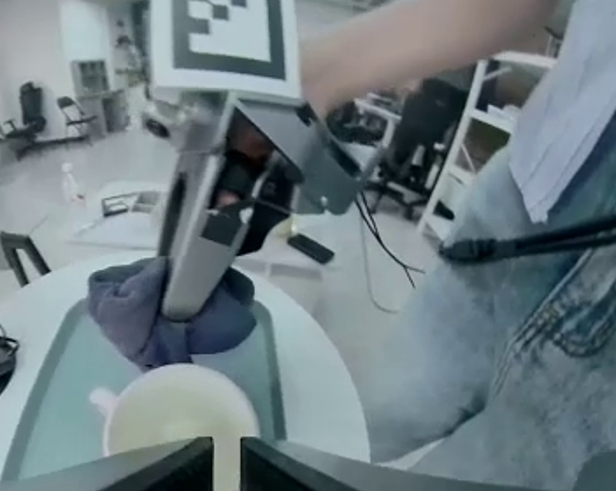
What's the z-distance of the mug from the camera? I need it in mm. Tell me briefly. The depth of the mug is 111 mm.
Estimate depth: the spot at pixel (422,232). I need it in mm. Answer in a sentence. The camera's distance to the spot at pixel (422,232) comes out to 2559 mm.
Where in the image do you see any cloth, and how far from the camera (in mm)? (134,309), 112 mm
